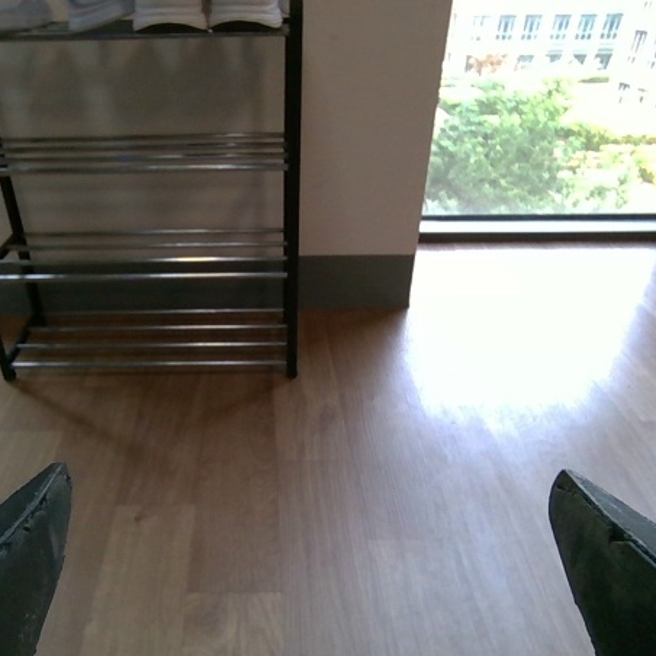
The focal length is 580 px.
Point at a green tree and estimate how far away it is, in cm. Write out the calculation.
Location: (507, 156)
Edge pixels: (529, 90), (529, 214)
Span in pixels = 214 - 90 = 124 px
Physical span ≈ 29.6 cm
Depth = focal length · physical span / span in pixels = 580 · 29.6 / 124 = 138.5 cm
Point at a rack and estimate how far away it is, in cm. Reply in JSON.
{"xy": [250, 334], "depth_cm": 113.0}
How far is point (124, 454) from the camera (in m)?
0.843
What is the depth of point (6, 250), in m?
1.089
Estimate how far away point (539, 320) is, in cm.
118.2
